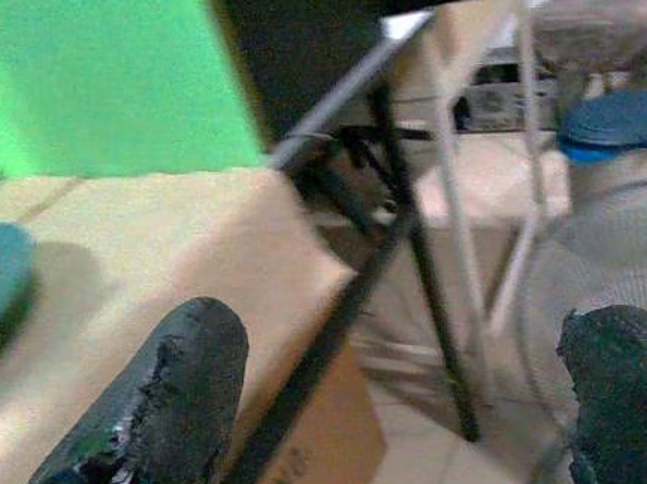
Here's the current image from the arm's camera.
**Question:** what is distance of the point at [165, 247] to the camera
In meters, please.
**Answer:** 0.382 m.

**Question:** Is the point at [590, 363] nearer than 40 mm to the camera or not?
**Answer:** No.

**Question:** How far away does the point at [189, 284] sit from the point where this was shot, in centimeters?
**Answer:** 35.0 cm.

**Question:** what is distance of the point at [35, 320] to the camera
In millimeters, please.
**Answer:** 352 mm.

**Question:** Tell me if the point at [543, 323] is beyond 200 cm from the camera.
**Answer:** No.

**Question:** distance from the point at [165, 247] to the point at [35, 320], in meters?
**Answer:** 0.083 m.

